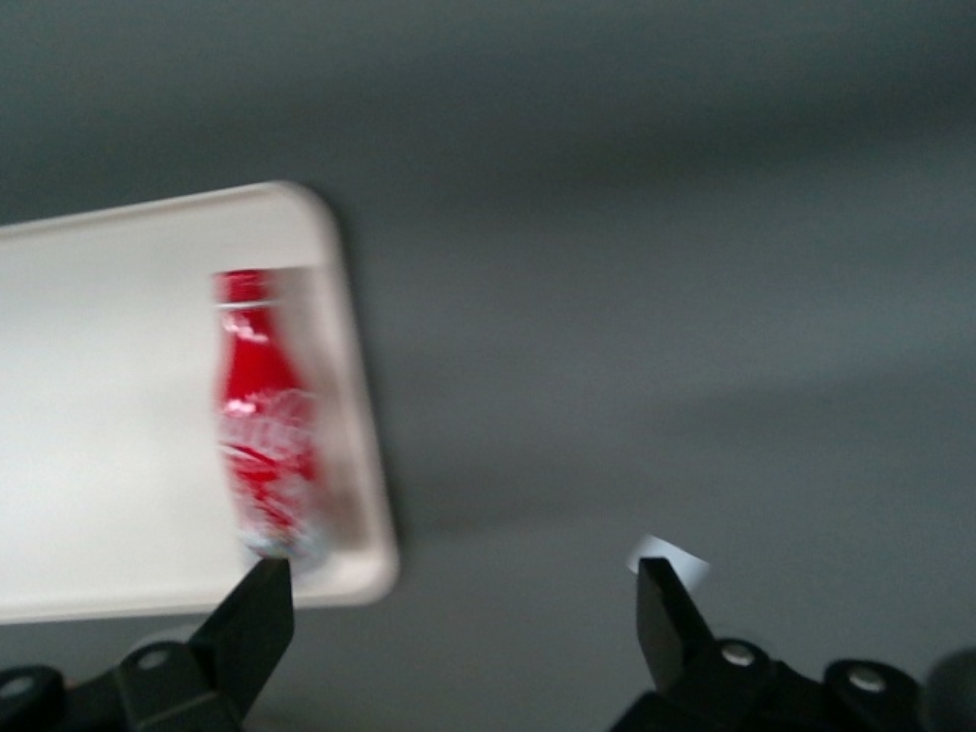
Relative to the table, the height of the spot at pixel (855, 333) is 0mm.
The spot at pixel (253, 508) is 46mm above the table.
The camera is 348mm above the table.
